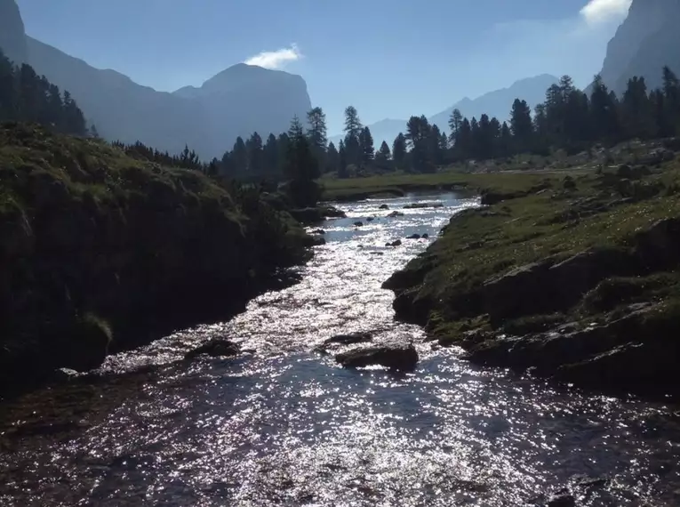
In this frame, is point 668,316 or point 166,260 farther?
point 166,260

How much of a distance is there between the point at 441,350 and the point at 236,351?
8.78 m

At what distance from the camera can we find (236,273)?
41.4 metres

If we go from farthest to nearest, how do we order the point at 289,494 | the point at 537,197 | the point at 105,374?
the point at 537,197, the point at 105,374, the point at 289,494

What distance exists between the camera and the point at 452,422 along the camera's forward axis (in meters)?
18.6

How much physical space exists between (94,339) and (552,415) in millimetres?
18956

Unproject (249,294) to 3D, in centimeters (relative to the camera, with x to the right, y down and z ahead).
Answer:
(-572, 261, 4025)

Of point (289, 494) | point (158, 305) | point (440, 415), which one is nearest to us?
point (289, 494)

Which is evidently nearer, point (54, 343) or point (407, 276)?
point (54, 343)

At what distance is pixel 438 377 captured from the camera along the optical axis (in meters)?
22.6

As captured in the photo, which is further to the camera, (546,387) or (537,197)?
(537,197)

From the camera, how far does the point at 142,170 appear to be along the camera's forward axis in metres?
38.9

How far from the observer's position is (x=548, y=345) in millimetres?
22562

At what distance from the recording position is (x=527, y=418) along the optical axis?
60.6 feet

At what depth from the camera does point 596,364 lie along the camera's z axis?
20.8 m

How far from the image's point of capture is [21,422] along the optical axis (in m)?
20.1

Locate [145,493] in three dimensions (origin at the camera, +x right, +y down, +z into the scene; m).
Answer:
(-4.67, 5.75, 15.32)

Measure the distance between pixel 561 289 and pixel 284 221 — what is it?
140 feet

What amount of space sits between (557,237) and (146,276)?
22125mm

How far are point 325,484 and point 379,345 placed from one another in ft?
34.5

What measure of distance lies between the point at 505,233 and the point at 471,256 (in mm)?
5041

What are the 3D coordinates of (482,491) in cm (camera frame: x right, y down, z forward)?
(325, 543, 1458)

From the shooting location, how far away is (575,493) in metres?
14.2
